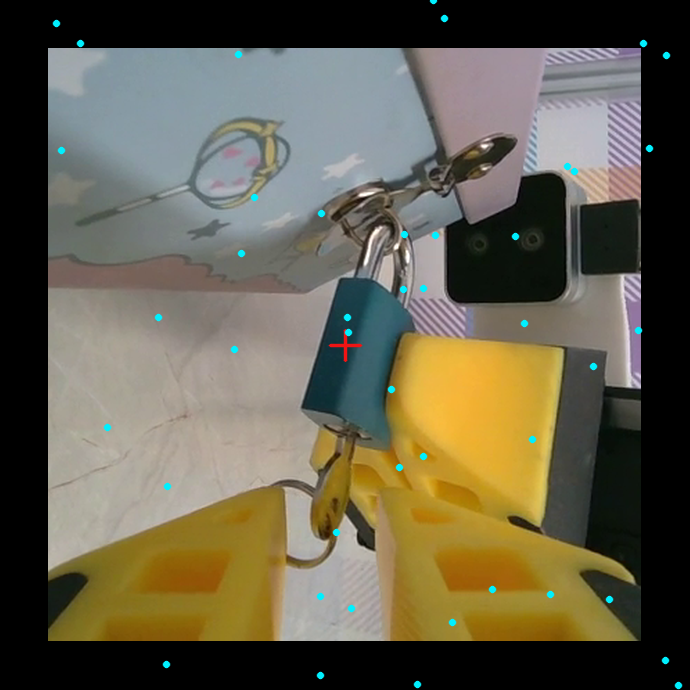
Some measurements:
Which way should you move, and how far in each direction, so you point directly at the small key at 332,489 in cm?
0.0 centimeters to the right, then 0.6 centimeters up
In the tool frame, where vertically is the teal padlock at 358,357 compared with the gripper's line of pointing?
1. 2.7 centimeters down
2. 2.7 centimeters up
2. 2.7 centimeters up
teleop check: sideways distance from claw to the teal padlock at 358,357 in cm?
0.4 centimeters to the right
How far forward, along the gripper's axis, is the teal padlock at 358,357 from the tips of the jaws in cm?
0.7 centimeters
